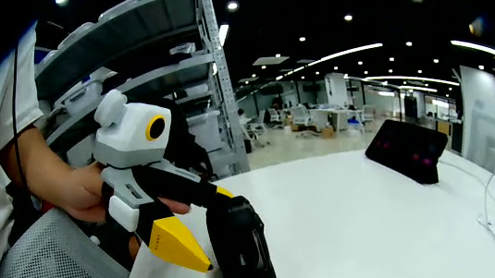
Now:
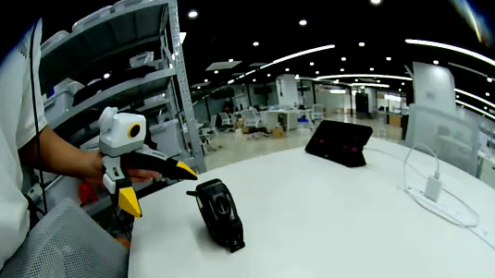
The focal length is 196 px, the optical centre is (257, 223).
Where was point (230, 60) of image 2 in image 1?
[278, 55]
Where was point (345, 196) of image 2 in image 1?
[425, 232]
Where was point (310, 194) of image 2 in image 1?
[379, 224]
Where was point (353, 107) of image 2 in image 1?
[402, 111]
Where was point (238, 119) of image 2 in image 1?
[287, 116]
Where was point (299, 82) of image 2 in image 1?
[348, 82]
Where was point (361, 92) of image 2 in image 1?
[409, 96]
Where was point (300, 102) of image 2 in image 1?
[350, 103]
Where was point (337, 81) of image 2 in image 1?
[385, 83]
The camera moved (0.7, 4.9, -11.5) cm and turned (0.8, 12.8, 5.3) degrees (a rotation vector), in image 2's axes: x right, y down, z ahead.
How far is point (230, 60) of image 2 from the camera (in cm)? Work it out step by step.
In image 1: (278, 55)
Lens distortion: too large to triangulate
Estimated depth ≈ 387.2 cm
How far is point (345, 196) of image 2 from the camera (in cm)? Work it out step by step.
In image 1: (425, 232)
Lens distortion: too large to triangulate
Estimated depth ≈ 35.3 cm
